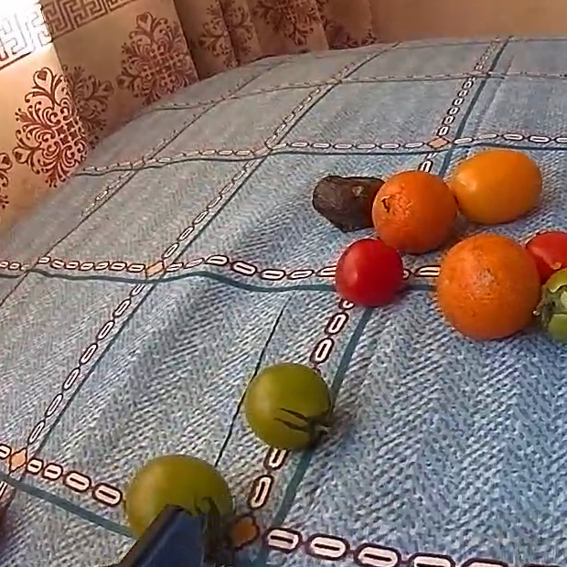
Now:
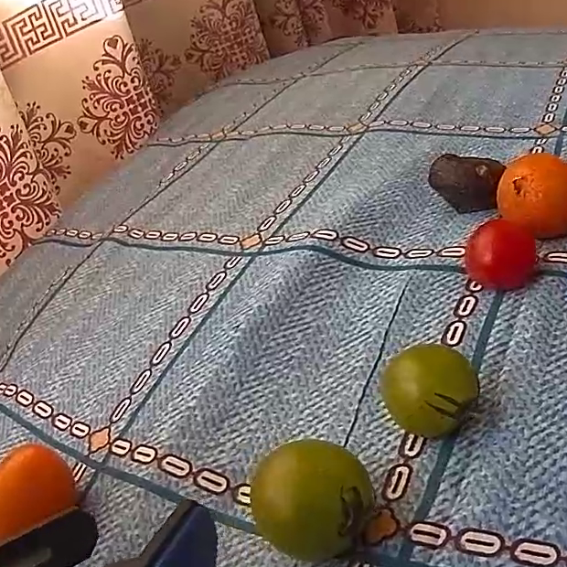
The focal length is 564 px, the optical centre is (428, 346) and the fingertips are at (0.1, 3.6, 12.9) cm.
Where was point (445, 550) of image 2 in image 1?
[297, 554]
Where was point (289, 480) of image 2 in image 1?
[155, 492]
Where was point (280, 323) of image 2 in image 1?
[171, 347]
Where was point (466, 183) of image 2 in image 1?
[344, 204]
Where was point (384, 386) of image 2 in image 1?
[247, 403]
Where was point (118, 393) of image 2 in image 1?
[34, 417]
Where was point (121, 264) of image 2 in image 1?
[43, 295]
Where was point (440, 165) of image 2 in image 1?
[321, 187]
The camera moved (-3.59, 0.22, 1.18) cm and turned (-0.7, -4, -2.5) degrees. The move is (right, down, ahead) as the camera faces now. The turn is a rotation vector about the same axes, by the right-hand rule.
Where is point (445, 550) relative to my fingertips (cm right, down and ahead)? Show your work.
Same point in image 1: (297, 554)
Lens distortion: too large to triangulate
Estimated depth: about 15.1 cm
Right of the camera: about 0.5 cm
Down from the camera: about 5.7 cm
Offset = (right, down, depth) - fingertips = (0.5, 5.7, 15.1) - (0.1, 3.6, 12.9) = (0.4, 2.1, 2.2) cm
Between the fingers? no
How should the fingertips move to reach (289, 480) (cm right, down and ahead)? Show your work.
Same point in image 1: (155, 492)
Lens distortion: too large to triangulate
Estimated depth: about 14.1 cm
Right of the camera: about -3.6 cm
Down from the camera: about 3.5 cm
Offset = (right, down, depth) - fingertips = (-3.6, 3.5, 14.1) - (0.1, 3.6, 12.9) = (-3.7, -0.1, 1.2) cm
Between the fingers? maybe
